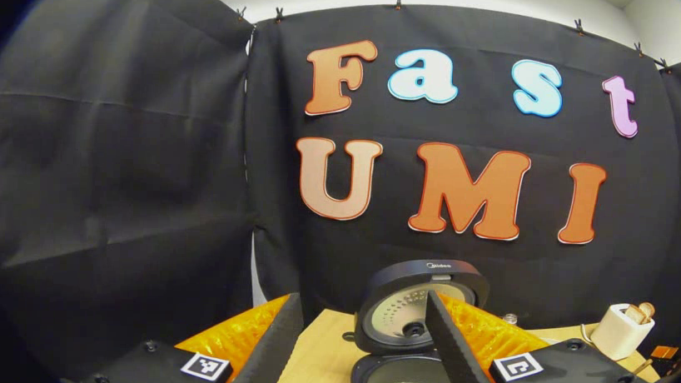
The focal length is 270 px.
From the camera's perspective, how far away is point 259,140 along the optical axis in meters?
1.030

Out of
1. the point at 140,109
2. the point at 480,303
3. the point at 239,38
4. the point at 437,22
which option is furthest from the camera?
the point at 239,38

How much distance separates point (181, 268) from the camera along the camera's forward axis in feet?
2.340

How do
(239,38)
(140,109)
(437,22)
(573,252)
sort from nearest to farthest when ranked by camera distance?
(140,109) → (573,252) → (437,22) → (239,38)

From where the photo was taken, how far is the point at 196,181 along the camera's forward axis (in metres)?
0.807

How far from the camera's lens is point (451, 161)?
2.547ft

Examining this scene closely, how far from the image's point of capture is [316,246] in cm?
101.7

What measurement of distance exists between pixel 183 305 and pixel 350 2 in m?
1.487

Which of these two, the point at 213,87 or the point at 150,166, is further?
the point at 213,87

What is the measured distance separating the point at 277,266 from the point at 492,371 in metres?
1.135

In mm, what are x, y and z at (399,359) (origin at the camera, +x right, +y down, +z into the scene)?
(104, 361, 401)

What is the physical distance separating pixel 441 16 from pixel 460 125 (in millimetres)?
529

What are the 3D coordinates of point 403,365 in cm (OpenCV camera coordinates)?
(11.2, 38.2, 39.8)

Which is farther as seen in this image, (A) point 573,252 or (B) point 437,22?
(B) point 437,22

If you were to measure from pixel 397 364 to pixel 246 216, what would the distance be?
32.89 inches

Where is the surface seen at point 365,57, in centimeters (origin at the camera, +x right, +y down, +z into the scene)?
(8.6, -56.4, 86.5)

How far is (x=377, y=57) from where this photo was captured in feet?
2.800

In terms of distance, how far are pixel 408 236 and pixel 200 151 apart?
777mm

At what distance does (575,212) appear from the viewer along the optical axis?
2.078ft

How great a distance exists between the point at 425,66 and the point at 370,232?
2.271 feet

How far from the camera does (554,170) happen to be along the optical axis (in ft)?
2.162

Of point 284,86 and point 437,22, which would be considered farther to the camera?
point 284,86

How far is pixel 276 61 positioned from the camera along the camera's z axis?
39.75 inches
